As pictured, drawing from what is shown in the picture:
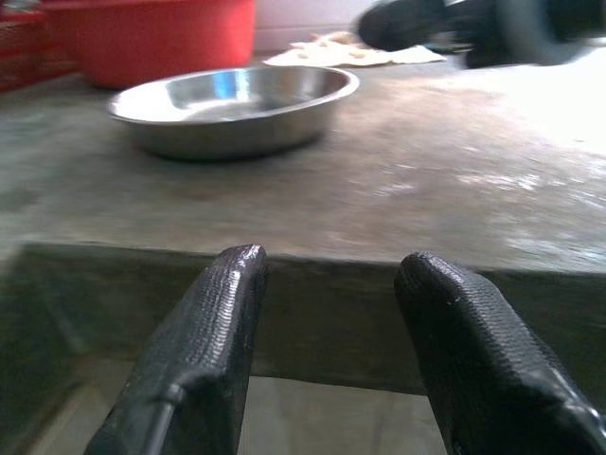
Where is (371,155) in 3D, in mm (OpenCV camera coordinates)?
(39, -42, 226)

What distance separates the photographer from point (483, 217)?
6.34 inches

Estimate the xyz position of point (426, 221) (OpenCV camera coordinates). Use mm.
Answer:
(51, -2, 161)

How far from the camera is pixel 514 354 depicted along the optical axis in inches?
2.28

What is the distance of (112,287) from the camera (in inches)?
6.64

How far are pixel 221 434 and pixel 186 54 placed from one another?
1.430ft

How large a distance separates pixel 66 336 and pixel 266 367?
0.101m

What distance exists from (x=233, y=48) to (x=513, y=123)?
1.113 feet

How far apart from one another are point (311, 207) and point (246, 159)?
73 mm

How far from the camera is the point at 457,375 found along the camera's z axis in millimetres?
66

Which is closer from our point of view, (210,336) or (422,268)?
(210,336)

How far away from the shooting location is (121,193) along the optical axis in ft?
0.663

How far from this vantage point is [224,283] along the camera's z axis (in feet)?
0.243

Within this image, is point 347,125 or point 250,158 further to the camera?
point 347,125

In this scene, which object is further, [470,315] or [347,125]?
[347,125]

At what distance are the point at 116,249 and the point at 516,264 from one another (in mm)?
153

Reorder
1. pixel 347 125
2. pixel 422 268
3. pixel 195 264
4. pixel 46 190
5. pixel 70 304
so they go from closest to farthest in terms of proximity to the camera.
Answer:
pixel 422 268, pixel 195 264, pixel 70 304, pixel 46 190, pixel 347 125

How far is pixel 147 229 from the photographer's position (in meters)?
0.168

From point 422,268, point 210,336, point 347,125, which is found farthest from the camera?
point 347,125

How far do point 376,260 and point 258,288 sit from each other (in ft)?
0.214

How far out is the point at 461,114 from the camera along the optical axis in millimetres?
291

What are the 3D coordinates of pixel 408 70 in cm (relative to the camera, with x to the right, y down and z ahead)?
(12.1, -18.4, 45.1)

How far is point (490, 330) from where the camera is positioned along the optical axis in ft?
0.203
